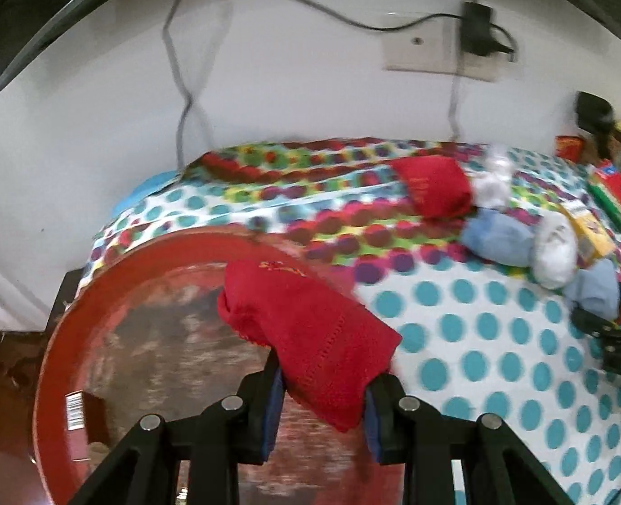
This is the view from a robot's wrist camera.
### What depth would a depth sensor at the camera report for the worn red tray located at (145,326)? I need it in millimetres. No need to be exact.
about 220 millimeters

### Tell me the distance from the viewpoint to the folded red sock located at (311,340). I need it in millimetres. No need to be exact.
about 101 millimeters

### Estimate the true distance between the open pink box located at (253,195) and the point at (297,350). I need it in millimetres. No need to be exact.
not in the image

